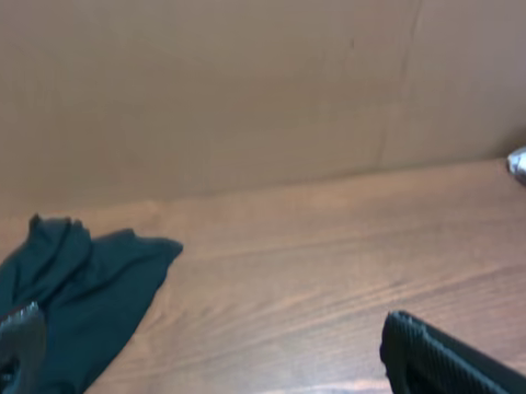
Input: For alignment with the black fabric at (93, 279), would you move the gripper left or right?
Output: left
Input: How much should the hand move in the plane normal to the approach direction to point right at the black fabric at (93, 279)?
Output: 17.2 cm left, 25.3 cm down
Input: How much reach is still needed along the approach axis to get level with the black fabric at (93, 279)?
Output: 32.9 cm
